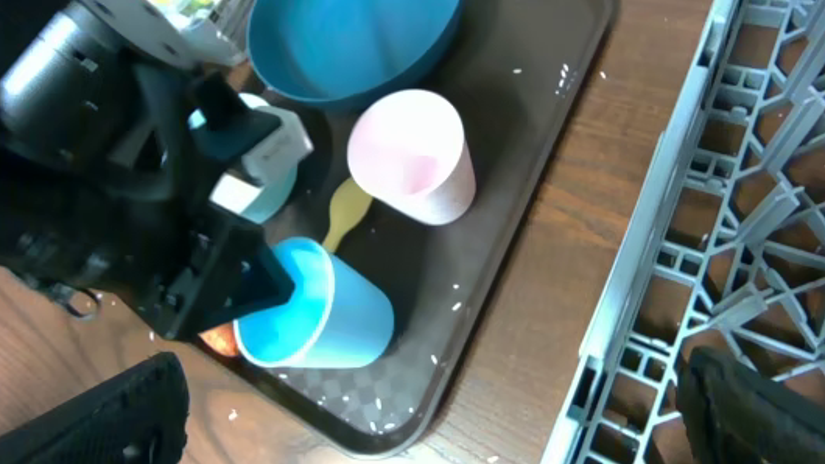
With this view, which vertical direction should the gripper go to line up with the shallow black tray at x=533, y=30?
Up
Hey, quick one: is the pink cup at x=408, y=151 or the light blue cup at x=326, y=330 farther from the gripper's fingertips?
The pink cup
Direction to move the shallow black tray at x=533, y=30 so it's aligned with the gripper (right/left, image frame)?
Left
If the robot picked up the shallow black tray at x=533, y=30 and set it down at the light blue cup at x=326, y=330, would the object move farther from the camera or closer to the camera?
Closer
